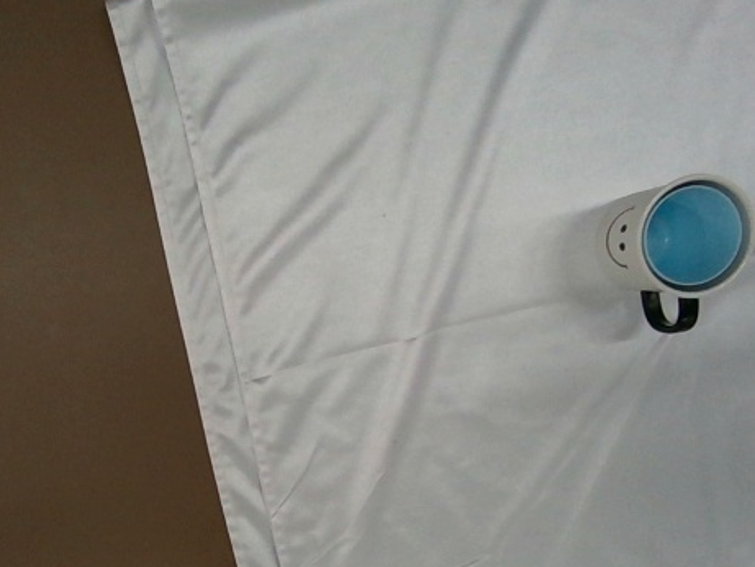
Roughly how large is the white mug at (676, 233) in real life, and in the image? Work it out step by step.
Physical size ≈ 9.7 cm
Opposite edges: (643, 192), (720, 288)
Apparent size = √((720 - 643)² + (288 - 192)²) = 123 px
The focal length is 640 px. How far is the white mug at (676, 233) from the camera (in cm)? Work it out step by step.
Distance from the camera = focal length × physical size / apparent size = 640 × 9.7 / 123 = 50.5 cm
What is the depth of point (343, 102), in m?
0.558
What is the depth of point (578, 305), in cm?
58.6
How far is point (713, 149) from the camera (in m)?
0.564
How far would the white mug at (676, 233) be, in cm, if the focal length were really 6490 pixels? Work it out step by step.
Distance from the camera = focal length × physical size / apparent size = 6490 × 9.7 / 123 = 511.8 cm
